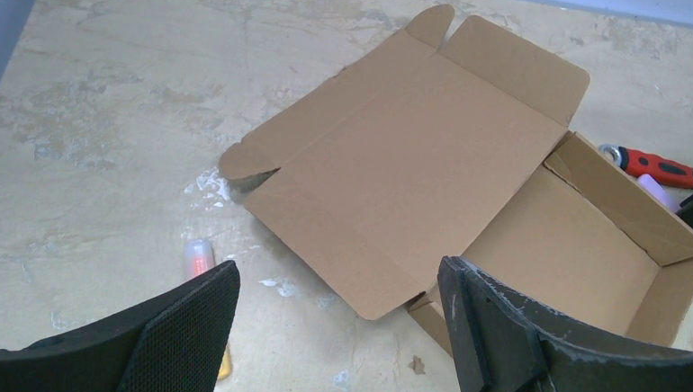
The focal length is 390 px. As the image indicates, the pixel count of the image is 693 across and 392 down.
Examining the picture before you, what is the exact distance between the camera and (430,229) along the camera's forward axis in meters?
0.339

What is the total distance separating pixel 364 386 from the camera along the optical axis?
0.328 m

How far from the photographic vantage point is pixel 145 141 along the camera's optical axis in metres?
0.391

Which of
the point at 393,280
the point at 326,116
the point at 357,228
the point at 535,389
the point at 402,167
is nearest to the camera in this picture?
the point at 535,389

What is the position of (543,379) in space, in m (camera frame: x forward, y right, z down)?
(0.076, 0.040, 0.037)

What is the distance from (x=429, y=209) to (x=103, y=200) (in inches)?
11.72

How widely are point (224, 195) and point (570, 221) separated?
0.378 m

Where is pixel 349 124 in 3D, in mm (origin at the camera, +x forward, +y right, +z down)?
(416, 4, -76)

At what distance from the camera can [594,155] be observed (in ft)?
1.315

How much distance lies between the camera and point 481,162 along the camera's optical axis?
1.245ft

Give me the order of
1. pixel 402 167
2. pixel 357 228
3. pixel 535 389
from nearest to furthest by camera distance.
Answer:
pixel 535 389, pixel 357 228, pixel 402 167

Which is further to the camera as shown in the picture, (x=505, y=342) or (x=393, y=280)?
(x=393, y=280)

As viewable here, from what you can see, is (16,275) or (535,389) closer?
(535,389)

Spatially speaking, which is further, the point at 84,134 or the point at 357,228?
the point at 84,134

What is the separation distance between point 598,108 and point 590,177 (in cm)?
15.6

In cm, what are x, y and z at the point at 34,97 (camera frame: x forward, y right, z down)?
(39.4, -30.7, -9.7)

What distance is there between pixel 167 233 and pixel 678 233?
50.8cm

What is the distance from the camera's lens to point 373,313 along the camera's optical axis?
0.935 ft

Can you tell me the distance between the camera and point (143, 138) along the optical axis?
0.392 m

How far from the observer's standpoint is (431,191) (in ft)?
1.184

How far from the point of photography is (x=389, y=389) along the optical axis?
13.00 inches

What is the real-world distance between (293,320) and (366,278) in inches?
3.34

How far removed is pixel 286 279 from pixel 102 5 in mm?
382
